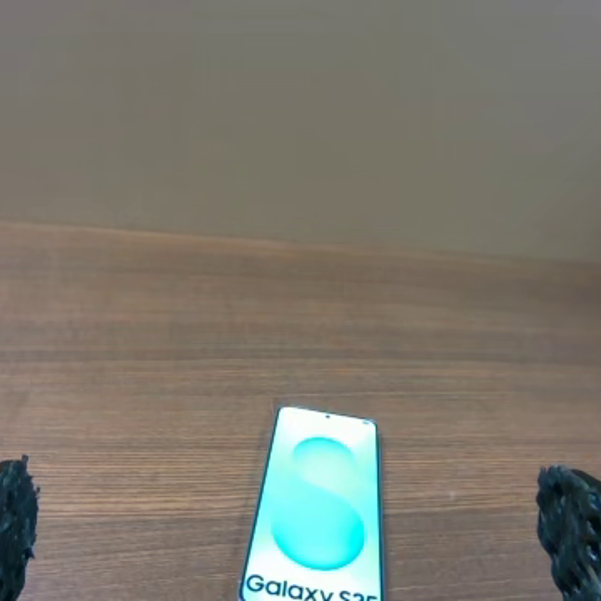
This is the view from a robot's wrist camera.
Operator: Would the phone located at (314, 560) remain out ahead of the end effector after it moves 0.2 metres forward?
(1) Yes
(2) No
Robot: (2) No
Operator: To aim at the phone, must I shift up or down in what my camera sees?
(1) up
(2) down
Robot: (2) down
Operator: what sideways move puts the gripper in line with the phone?
Robot: 0.009 metres to the right.
